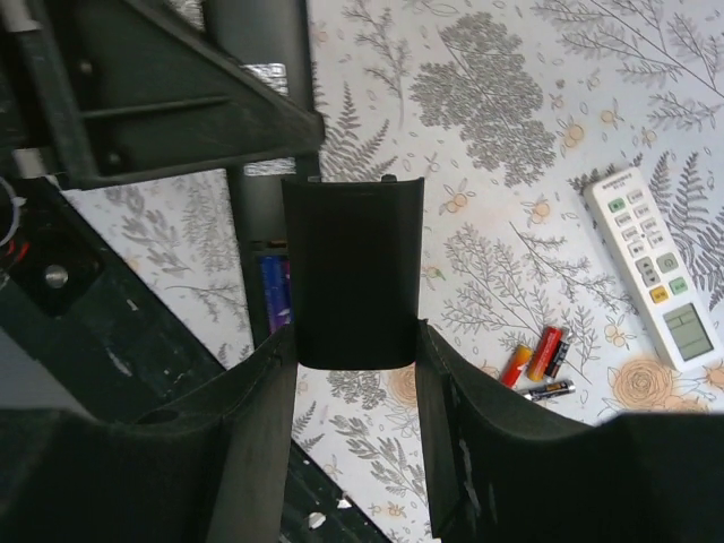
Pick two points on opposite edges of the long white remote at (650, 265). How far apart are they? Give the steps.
Physical span ≈ 14.7 cm
Endpoints: (609, 177), (698, 365)
Apparent span = √((698 − 609)² + (365 − 177)²) = 208 px
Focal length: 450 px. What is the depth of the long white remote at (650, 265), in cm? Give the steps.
Distance = focal length × physical span ÷ apparent span = 450 × 14.7 ÷ 208 = 31.8 cm
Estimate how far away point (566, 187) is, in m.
0.33
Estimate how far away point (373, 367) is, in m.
0.15
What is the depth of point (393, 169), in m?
0.34
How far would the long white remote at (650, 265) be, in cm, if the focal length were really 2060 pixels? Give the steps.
Distance = focal length × physical span ÷ apparent span = 2060 × 14.7 ÷ 208 = 145.6 cm
